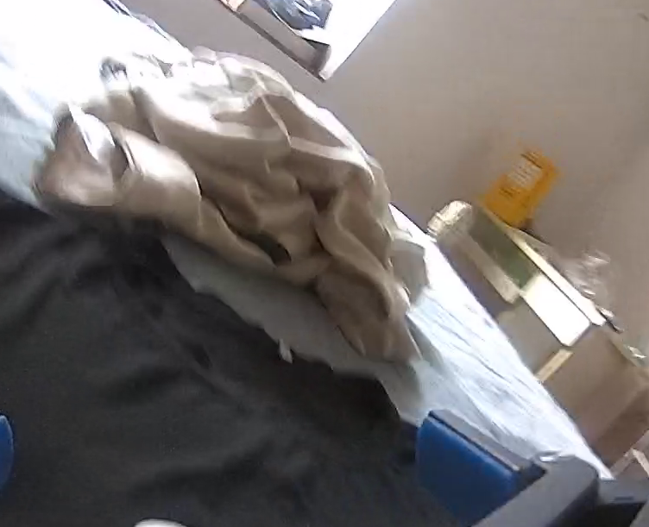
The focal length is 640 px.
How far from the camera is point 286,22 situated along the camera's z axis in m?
2.074

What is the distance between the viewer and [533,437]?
692mm

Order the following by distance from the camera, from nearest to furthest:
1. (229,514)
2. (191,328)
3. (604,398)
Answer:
(229,514), (191,328), (604,398)

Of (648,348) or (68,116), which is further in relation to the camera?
(648,348)

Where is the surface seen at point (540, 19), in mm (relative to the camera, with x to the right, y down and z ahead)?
(802, -861, 2127)

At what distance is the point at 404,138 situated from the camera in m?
2.184

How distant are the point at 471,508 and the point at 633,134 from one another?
2.637 meters

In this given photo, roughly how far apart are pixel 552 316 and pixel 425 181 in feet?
2.259

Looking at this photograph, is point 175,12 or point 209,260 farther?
point 175,12

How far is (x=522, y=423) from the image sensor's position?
713 mm

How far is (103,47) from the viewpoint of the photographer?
75.0 cm

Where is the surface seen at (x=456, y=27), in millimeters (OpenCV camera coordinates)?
(471, -793, 2075)

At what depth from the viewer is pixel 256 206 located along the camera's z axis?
1.530 ft

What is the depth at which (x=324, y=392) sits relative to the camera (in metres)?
0.383

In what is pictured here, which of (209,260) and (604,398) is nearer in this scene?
(209,260)

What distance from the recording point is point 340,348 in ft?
1.535

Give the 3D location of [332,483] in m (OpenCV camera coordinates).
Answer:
(0.006, 0.106, 0.302)

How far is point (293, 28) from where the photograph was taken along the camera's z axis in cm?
210.5

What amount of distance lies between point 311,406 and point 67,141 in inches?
8.72

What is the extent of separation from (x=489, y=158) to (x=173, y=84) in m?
1.878

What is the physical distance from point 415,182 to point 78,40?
166.8cm

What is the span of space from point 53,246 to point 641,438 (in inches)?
72.60

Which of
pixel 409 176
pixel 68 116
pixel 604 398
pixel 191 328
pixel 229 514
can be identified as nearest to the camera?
pixel 229 514
